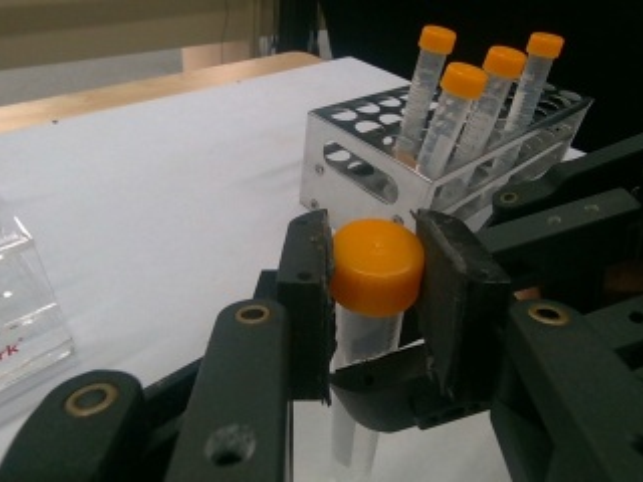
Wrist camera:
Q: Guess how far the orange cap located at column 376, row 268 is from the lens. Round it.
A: About 9 cm
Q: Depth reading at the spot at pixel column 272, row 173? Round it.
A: About 36 cm
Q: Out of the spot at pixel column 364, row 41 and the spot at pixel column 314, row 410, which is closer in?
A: The spot at pixel column 314, row 410
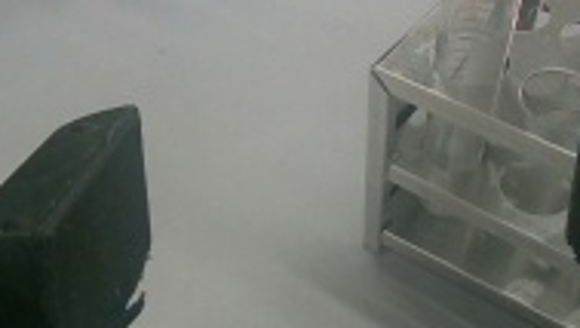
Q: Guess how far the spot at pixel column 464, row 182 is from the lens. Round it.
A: About 17 cm
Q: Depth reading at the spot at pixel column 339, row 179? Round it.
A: About 23 cm
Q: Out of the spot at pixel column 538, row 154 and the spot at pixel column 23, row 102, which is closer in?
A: The spot at pixel column 538, row 154
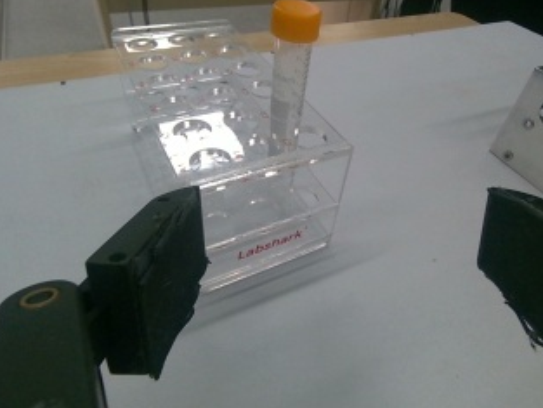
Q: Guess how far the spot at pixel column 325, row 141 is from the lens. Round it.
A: About 17 cm
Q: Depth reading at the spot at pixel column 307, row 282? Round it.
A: About 20 cm
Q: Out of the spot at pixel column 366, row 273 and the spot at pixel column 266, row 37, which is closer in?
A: The spot at pixel column 366, row 273
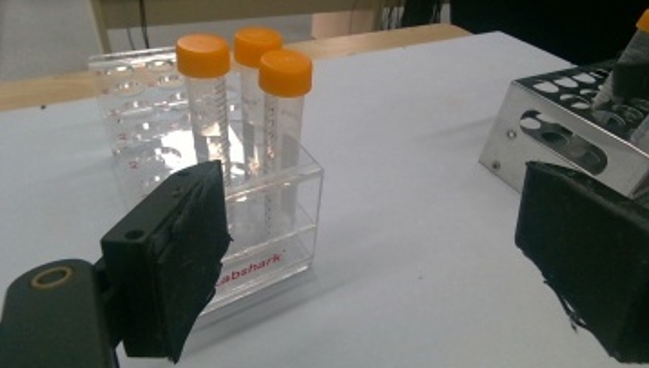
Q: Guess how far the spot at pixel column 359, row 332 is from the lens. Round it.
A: About 20 cm
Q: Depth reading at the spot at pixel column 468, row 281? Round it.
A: About 23 cm
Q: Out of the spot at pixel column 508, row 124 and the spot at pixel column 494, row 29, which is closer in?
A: The spot at pixel column 508, row 124
